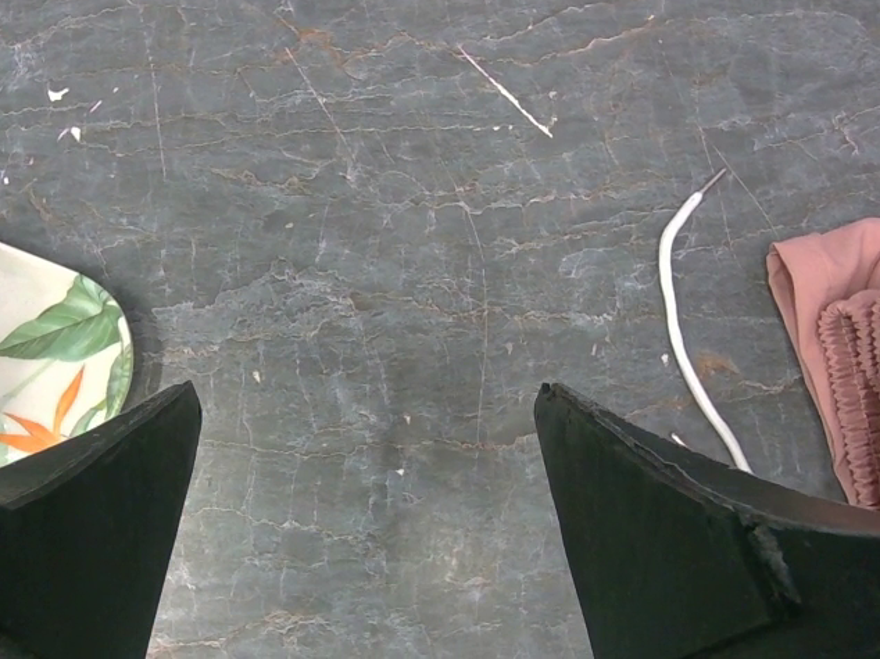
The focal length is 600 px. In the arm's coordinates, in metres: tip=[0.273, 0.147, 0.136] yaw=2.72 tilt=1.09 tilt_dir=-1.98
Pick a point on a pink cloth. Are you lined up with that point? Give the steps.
Pink cloth: at (866, 278)
Where the gripper would land, going straight down: (376, 421)
Offset right in the image ≈ 0.225 m
Offset up in the image ≈ 0.063 m
Image right, in the arm's axes = (cos(yaw), sin(yaw)) = (cos(2.72), sin(2.72)) = (-0.912, 0.409)
Image up, in the arm's axes = (-sin(yaw), cos(yaw)) = (-0.409, -0.912)
Move = offset right × image right + offset up × image up = 0.225 × (-0.912, 0.409) + 0.063 × (-0.409, -0.912) = (-0.231, 0.035) m
Goal = tip + move = (0.273, 0.147) + (-0.231, 0.035) = (0.042, 0.182) m
Distance to move = √((-0.231)² + 0.035²) = 0.234 m
Lined up (within 0.02 m)? 0.234 ≥ 0.02, so no
